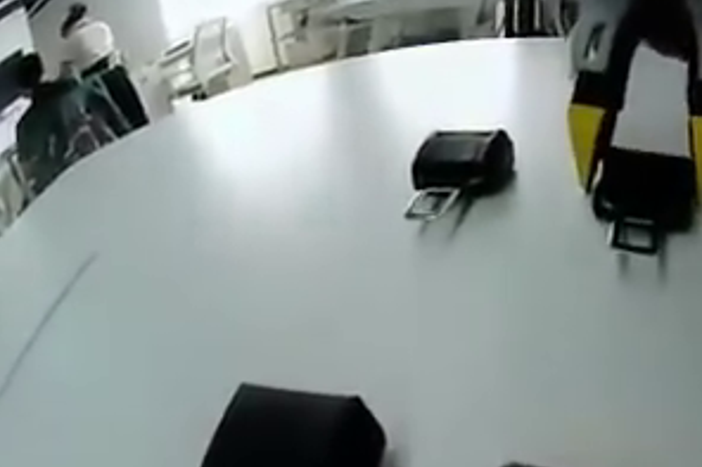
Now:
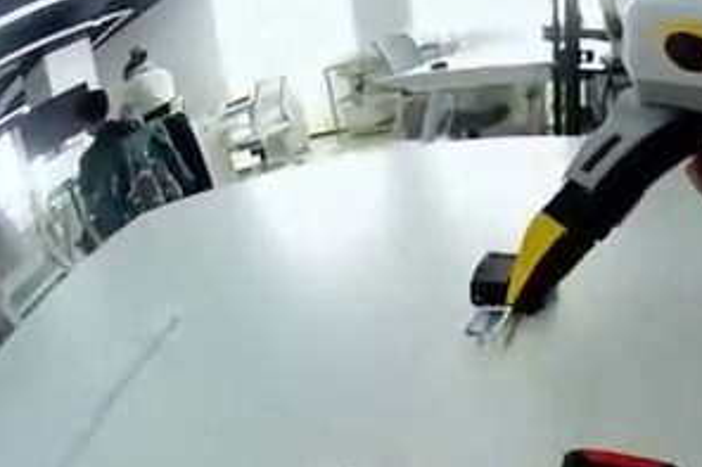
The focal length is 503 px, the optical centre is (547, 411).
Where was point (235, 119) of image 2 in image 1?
[175, 66]
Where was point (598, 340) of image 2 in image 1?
[564, 220]
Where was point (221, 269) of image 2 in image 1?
[145, 195]
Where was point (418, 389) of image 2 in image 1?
[349, 286]
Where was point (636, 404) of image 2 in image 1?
[615, 288]
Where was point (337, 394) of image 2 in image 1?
[256, 302]
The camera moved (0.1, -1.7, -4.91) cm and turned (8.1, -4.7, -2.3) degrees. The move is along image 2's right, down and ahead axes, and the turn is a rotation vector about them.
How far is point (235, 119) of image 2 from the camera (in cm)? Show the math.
In image 1: (175, 66)
Lens distortion: too large to triangulate
Depth ≈ 322.0 cm
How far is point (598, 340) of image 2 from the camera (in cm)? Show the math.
In image 1: (564, 220)
Lens distortion: too large to triangulate
Depth ≈ 29.5 cm
